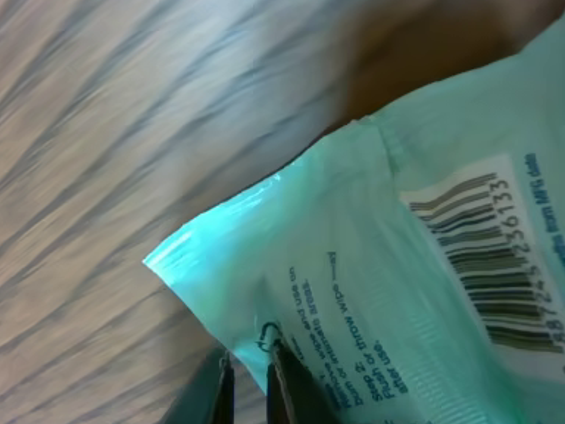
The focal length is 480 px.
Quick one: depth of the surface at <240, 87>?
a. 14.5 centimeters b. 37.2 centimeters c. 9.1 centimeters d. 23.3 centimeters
c.
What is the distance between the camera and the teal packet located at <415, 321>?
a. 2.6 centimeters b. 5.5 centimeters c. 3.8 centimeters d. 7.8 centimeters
d.
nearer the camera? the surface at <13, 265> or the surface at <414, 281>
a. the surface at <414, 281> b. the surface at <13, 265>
a.
